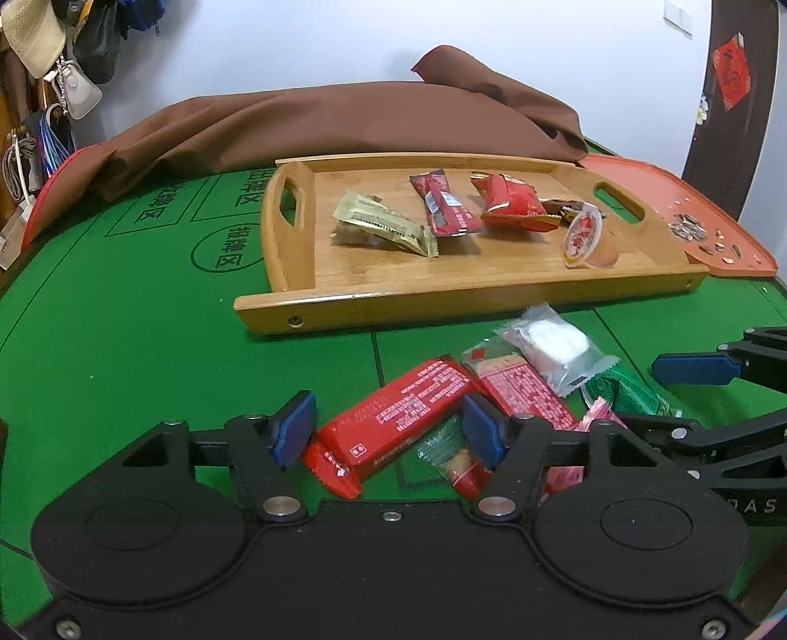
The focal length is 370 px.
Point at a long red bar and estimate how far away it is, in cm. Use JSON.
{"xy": [403, 414], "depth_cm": 15.1}
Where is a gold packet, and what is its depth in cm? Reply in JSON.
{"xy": [383, 229], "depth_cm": 25.4}
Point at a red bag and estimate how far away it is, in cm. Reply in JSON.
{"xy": [516, 203], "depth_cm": 27.1}
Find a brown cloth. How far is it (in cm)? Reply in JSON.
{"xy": [345, 122], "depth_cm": 43.1}
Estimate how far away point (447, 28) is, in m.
0.767
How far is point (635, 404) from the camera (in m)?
0.157
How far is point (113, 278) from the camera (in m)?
0.251
